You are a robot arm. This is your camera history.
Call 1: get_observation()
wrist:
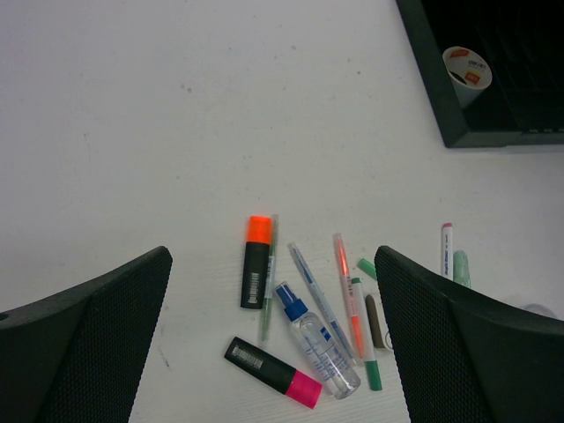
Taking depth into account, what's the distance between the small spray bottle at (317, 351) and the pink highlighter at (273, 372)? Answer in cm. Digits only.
4.9
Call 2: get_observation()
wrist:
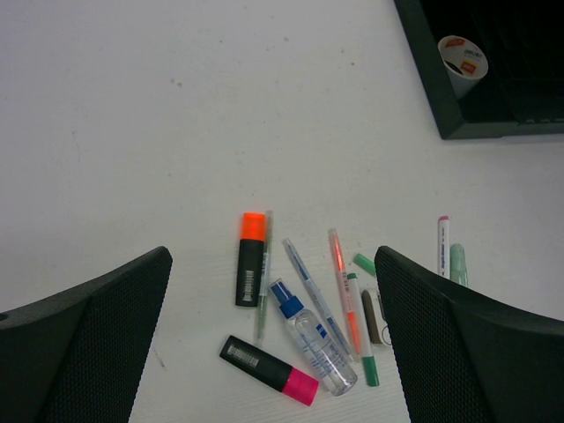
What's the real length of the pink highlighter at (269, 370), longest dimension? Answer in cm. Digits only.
10.3
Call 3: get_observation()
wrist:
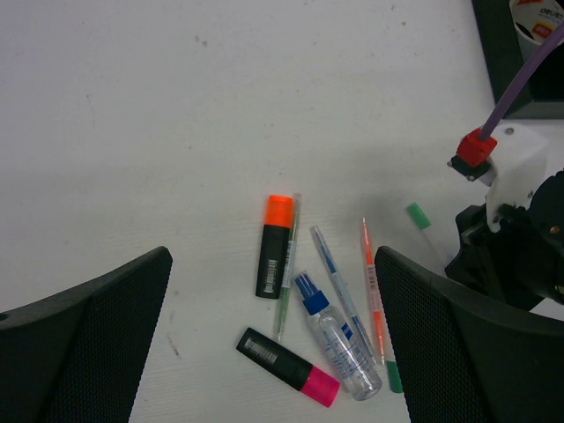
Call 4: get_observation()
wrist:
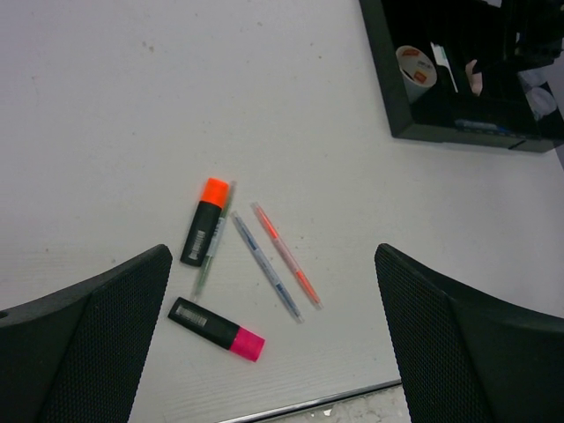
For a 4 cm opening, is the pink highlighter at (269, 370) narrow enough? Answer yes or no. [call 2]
yes
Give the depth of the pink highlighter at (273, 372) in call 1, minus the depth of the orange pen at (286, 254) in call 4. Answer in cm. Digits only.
-7.5
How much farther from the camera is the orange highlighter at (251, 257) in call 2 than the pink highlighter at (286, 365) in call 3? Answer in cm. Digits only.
5.6
